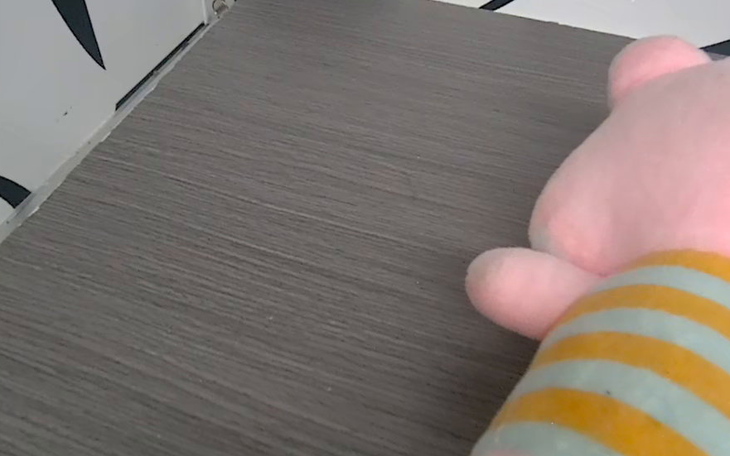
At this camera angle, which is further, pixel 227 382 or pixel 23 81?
pixel 23 81

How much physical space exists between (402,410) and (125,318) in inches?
4.45

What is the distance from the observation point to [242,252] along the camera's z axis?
24.2cm

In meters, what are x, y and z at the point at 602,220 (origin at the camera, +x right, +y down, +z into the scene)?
(0.073, -0.002, 0.179)

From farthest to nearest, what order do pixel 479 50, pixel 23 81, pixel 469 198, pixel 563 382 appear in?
1. pixel 479 50
2. pixel 23 81
3. pixel 469 198
4. pixel 563 382

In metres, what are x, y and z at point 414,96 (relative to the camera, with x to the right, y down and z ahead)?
(0.028, -0.073, 0.342)

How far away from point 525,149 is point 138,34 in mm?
273

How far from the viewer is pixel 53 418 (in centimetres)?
18.1

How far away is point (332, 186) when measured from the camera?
0.28 m

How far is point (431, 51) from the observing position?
1.261 feet

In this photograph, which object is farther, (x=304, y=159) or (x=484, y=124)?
(x=484, y=124)

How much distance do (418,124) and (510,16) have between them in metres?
0.16

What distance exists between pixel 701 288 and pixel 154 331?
0.18 m

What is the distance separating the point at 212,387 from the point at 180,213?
9.3 cm

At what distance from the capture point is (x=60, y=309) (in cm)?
21.3

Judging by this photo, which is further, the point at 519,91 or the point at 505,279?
the point at 519,91

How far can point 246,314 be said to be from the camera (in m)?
0.22

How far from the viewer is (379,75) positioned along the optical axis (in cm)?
35.9

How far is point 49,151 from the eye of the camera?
0.33 m

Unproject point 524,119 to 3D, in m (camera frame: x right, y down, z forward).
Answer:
(0.090, -0.057, 0.332)

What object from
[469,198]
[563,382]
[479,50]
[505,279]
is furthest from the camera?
[479,50]

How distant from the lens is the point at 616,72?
8.46 inches

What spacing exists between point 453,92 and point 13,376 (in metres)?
0.27
